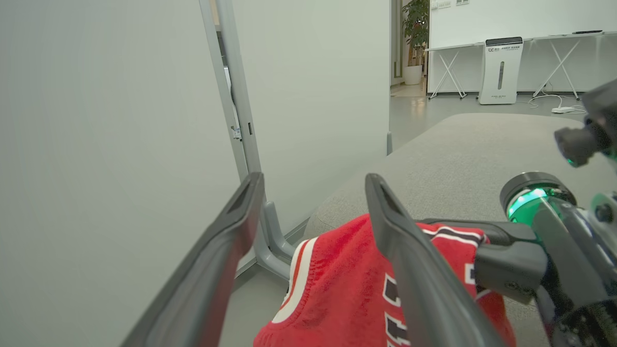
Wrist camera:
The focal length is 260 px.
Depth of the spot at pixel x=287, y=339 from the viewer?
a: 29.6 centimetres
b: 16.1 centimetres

b

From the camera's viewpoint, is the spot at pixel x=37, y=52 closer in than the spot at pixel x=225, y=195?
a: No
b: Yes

b

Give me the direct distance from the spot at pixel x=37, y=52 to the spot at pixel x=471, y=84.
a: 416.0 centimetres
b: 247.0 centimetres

a

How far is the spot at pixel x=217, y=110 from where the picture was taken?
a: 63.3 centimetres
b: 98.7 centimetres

a

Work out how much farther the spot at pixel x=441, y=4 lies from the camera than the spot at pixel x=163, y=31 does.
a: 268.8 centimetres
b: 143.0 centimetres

a

